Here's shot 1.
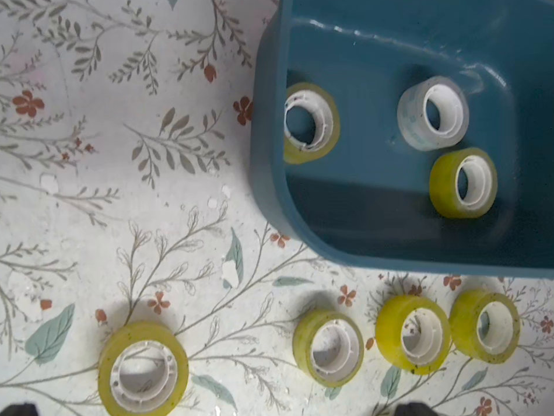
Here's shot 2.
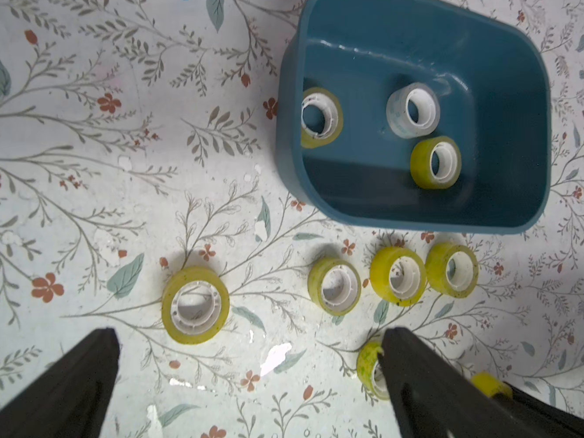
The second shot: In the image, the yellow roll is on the right.
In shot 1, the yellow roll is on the right.
